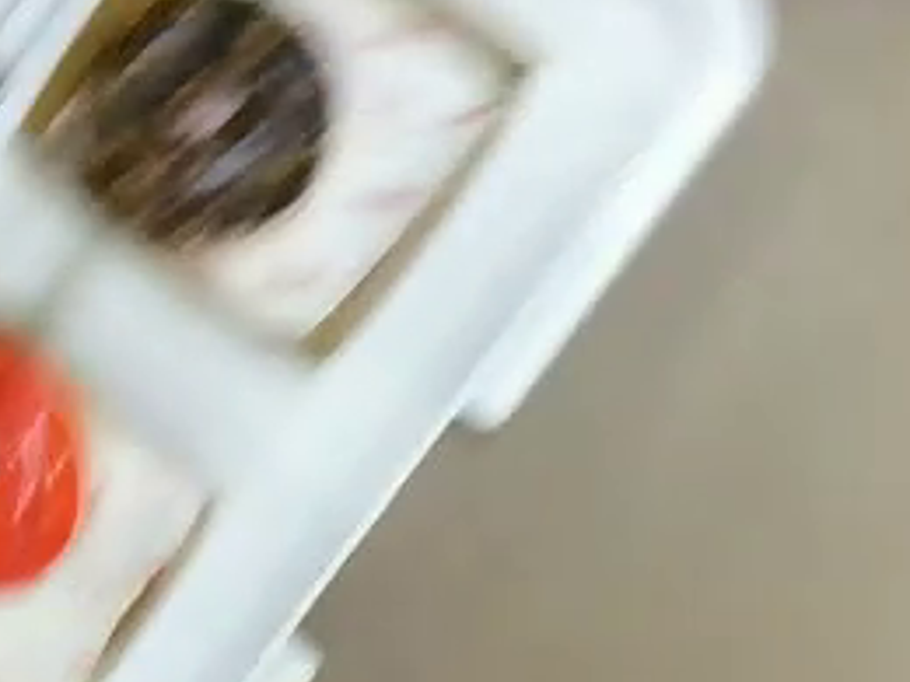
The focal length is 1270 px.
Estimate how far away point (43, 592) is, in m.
0.460
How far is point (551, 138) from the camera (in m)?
0.439
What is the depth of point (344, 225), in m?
0.448
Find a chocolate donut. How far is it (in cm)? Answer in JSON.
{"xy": [197, 124], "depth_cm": 42.9}
